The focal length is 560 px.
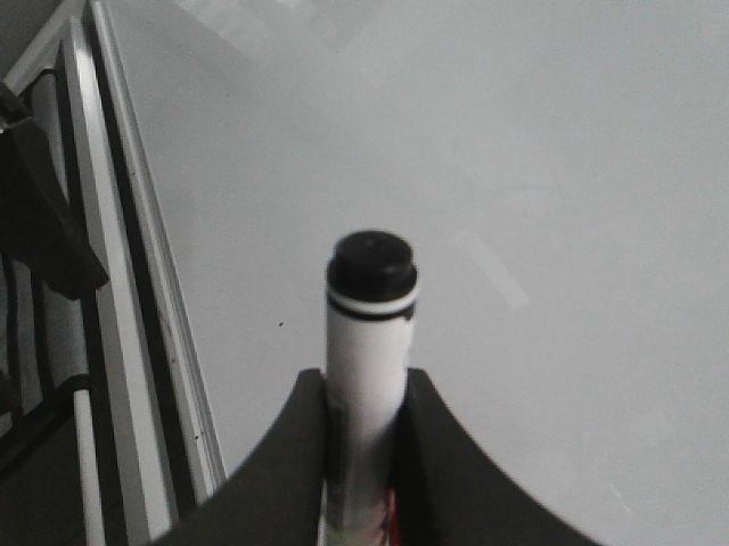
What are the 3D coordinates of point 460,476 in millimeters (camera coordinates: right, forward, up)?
(12, 76, -29)

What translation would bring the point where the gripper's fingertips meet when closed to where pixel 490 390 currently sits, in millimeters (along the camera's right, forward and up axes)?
(49, 113, -22)

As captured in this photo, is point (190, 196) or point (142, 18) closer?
point (190, 196)

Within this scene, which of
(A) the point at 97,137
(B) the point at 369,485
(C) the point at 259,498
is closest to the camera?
(C) the point at 259,498

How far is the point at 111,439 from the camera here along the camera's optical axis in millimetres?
344

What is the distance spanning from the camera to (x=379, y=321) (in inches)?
3.29

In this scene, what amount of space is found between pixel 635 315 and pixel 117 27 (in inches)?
21.31

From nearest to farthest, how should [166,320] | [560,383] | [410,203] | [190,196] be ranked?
[560,383]
[410,203]
[166,320]
[190,196]

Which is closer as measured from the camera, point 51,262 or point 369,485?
point 369,485

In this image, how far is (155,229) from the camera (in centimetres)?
38.4

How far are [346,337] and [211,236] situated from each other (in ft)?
1.000

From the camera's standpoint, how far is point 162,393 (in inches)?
13.42

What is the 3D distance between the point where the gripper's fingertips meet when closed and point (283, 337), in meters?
0.197

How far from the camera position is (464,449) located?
8.3 centimetres

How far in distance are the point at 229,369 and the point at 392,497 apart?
230 mm

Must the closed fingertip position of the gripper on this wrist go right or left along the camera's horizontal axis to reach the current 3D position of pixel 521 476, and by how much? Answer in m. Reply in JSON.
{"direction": "right", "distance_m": 0.057}

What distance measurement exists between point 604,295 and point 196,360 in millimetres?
222

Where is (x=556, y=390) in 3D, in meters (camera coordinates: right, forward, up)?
(0.073, 0.217, -0.050)

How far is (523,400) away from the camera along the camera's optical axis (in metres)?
0.223

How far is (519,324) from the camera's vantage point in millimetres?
232

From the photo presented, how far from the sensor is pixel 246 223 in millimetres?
357

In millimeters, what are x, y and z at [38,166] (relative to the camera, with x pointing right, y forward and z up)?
(-138, 235, 39)

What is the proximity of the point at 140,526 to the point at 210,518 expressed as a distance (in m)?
0.277

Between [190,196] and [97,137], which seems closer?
[190,196]

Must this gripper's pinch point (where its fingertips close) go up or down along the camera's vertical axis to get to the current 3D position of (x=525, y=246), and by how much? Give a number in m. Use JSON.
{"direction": "up", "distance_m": 0.038}

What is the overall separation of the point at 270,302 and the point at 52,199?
0.123 meters

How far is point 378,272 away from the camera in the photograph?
0.080m
